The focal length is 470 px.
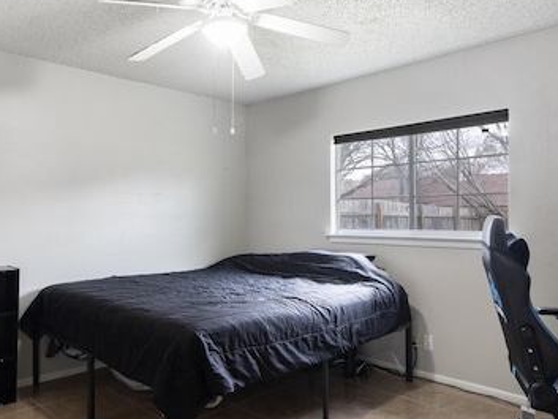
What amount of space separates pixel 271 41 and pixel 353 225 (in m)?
1.81

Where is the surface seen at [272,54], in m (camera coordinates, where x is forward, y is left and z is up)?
(3.43, 0.05, 1.13)

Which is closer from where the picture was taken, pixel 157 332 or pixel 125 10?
pixel 157 332

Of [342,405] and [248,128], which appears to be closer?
[342,405]

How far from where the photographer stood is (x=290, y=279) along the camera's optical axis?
12.4ft

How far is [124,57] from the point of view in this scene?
350 centimetres

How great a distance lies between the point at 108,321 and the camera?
2581mm

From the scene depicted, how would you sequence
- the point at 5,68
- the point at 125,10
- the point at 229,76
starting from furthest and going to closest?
the point at 229,76 → the point at 5,68 → the point at 125,10

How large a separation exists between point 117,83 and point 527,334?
349 cm

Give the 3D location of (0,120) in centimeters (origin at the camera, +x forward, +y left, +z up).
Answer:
(327, 200, 63)

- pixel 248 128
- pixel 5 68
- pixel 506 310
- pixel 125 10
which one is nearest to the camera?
pixel 506 310

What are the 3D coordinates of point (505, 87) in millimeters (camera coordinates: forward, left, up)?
(3233, -1514, 818)

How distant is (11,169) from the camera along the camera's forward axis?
10.9ft

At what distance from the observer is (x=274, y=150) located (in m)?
4.72

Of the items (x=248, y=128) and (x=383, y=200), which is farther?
(x=248, y=128)

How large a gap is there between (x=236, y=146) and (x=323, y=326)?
2679mm

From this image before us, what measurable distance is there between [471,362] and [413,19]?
233 cm

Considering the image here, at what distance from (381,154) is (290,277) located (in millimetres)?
1313

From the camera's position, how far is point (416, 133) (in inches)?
147

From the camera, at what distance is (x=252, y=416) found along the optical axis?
9.45ft

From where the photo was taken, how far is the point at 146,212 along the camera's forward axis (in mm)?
4120

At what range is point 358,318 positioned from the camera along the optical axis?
3006mm

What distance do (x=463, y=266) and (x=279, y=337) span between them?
1643 millimetres
